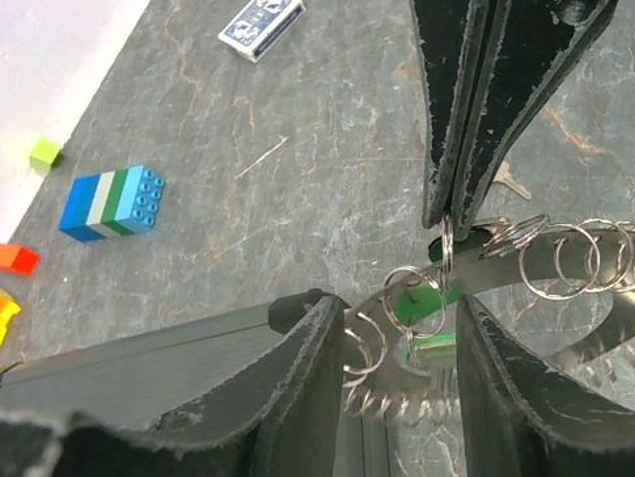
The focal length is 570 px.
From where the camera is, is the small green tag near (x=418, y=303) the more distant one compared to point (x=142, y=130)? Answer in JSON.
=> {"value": false}
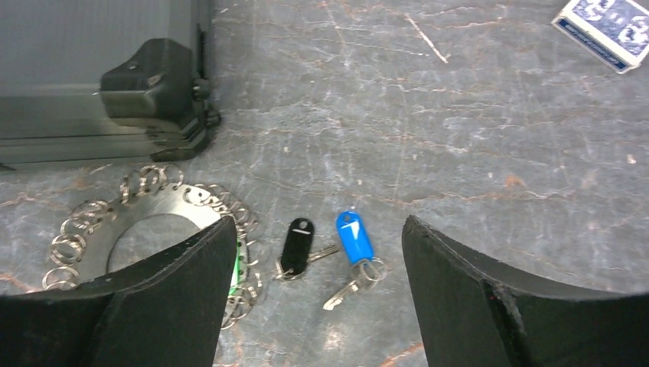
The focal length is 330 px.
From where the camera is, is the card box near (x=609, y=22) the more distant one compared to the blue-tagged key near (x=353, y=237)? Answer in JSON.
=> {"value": true}
